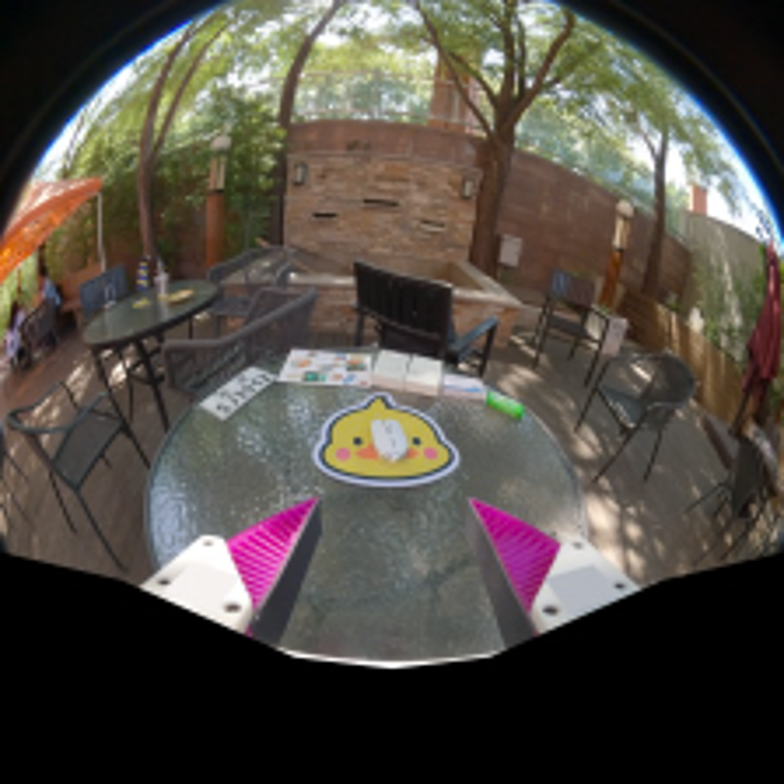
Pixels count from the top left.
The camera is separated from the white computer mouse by 507 millimetres.
